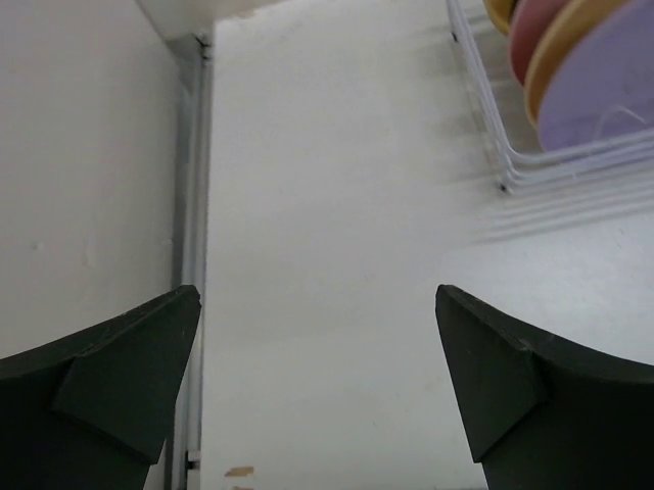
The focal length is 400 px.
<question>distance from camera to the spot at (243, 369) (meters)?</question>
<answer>0.444</answer>
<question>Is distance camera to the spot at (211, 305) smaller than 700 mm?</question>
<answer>Yes</answer>
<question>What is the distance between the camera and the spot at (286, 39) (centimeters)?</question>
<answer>60.8</answer>
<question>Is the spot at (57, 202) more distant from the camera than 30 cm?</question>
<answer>Yes</answer>
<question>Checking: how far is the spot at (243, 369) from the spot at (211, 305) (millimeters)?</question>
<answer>90</answer>
